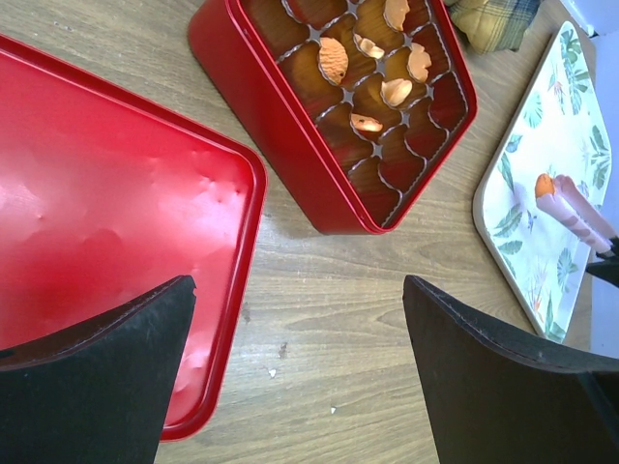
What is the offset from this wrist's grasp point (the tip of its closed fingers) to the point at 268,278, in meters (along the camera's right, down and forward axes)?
(-0.025, 0.011, 0.122)

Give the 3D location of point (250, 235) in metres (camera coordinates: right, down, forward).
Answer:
(-0.042, -0.001, 0.257)

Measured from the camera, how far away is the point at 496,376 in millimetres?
74

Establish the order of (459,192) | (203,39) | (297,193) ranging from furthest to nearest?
(459,192) → (297,193) → (203,39)

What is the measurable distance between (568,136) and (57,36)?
696 millimetres

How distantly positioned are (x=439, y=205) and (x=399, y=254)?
3.24 inches

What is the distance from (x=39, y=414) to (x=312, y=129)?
189 mm

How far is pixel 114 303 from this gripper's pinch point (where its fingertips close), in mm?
122

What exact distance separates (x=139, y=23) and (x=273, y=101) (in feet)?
0.296

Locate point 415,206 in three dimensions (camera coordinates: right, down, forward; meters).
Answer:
(0.102, -0.030, 0.374)

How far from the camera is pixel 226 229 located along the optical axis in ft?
0.826

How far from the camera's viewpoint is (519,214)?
0.499m

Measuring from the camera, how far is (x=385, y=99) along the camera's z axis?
0.956 feet

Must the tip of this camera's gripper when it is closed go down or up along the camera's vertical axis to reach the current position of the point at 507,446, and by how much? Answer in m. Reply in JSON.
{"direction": "down", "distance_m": 0.021}

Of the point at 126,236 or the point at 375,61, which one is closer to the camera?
the point at 126,236

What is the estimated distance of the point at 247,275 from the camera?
251 millimetres

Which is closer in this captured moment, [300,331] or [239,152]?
[239,152]

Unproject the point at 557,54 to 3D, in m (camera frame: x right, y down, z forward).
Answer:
(0.390, -0.289, 0.594)

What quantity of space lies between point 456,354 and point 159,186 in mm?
192

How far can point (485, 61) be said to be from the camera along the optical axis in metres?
0.466

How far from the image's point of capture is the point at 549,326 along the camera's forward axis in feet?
1.827

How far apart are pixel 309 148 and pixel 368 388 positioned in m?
0.216

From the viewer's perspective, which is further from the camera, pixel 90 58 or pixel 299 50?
pixel 299 50

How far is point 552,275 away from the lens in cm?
56.5

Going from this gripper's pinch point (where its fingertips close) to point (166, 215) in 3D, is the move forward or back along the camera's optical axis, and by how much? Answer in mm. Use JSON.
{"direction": "forward", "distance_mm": 79}

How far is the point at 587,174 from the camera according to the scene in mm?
667

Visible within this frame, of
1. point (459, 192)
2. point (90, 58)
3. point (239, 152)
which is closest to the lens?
point (90, 58)
